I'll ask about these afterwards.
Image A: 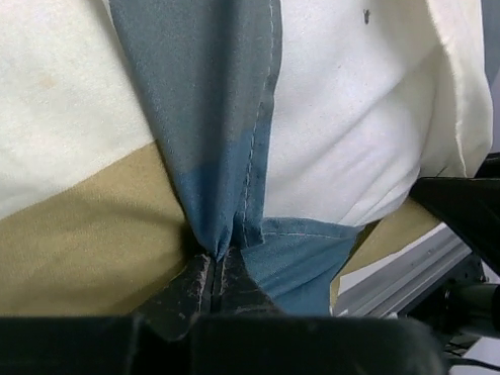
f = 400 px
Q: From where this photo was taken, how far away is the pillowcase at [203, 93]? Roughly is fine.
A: 13 cm
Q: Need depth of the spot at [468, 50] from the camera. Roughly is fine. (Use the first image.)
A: 18 cm
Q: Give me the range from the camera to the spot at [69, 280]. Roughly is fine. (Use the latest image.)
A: 11 cm
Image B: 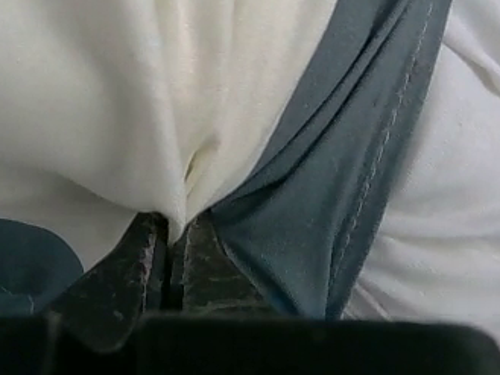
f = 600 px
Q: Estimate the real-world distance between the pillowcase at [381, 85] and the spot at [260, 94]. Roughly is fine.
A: 3 cm
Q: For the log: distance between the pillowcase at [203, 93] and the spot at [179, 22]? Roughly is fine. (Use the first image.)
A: 2 cm
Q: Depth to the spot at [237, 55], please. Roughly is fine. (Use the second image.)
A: 12 cm
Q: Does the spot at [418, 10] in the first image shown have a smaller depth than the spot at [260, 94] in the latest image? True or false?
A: false
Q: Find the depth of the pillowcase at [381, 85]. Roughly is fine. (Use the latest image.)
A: 14 cm
